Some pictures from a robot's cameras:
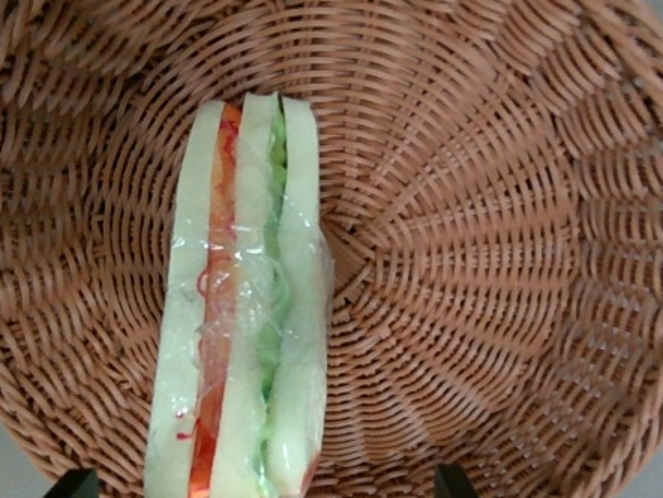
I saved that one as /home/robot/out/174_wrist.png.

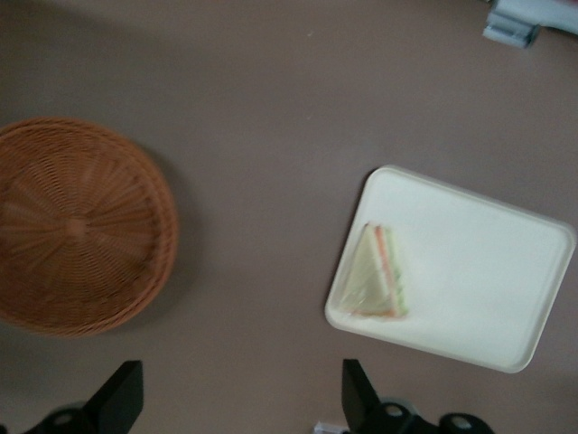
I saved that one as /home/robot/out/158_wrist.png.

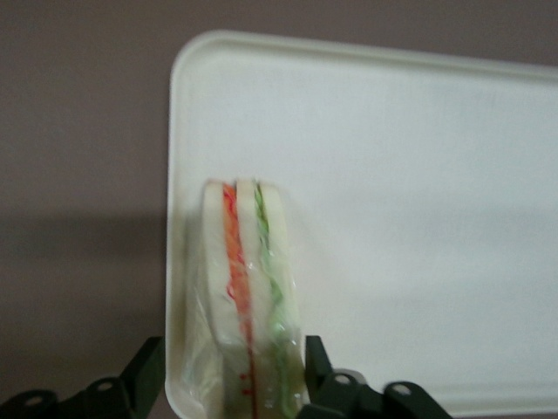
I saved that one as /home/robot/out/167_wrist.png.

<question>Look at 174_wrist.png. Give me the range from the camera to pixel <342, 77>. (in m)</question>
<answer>0.234 m</answer>
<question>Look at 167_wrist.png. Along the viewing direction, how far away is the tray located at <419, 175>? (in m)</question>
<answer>0.250 m</answer>
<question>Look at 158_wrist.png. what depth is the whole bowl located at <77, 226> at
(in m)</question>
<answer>0.497 m</answer>
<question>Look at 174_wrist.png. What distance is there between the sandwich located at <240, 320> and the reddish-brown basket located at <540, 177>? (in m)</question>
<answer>0.138 m</answer>
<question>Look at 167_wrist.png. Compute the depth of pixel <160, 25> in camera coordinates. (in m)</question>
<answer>0.220 m</answer>
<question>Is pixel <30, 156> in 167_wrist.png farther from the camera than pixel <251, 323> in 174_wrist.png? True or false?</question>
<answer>True</answer>
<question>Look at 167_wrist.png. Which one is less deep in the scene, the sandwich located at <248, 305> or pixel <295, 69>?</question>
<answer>The sandwich located at <248, 305></answer>
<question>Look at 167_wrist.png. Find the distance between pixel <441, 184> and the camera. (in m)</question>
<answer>0.253 m</answer>
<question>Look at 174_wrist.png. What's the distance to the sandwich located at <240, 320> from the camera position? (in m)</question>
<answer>0.176 m</answer>
